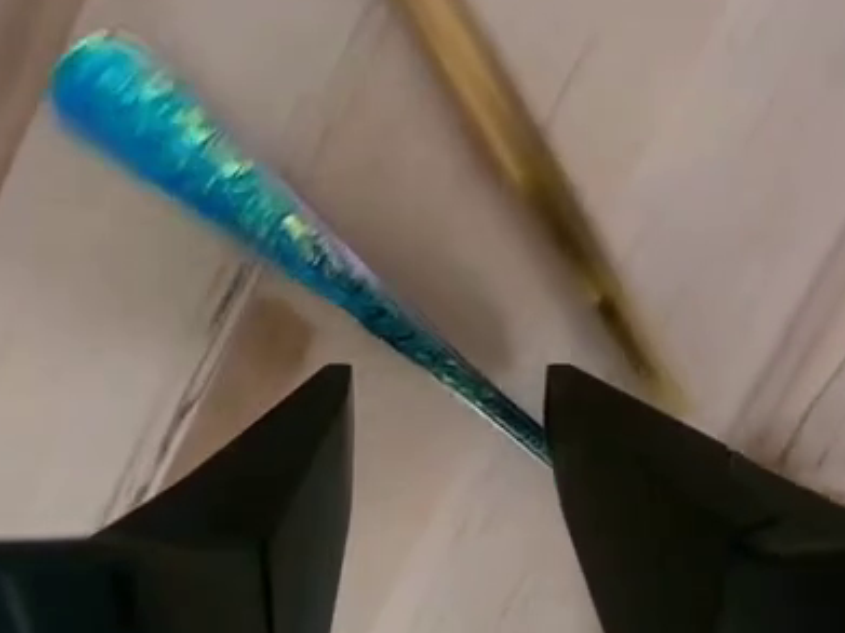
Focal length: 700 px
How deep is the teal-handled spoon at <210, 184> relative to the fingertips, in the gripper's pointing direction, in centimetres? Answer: roughly 1 cm
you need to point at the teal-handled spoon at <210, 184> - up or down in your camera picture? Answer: up
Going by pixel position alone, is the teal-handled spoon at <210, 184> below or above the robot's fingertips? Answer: above
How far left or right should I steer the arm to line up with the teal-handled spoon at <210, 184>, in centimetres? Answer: left 4 cm
